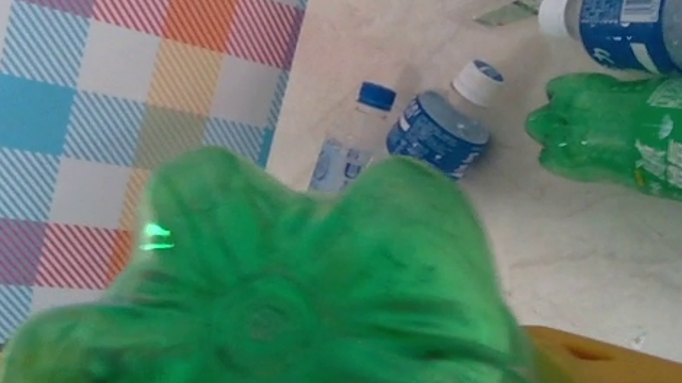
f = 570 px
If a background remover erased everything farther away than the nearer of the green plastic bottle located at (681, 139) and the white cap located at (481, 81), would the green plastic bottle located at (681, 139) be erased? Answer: No.
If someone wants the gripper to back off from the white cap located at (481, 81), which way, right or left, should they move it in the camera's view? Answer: Left.
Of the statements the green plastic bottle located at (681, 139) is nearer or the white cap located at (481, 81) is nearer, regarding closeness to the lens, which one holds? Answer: The green plastic bottle is nearer.
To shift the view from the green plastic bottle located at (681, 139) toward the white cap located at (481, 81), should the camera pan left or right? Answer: Left.
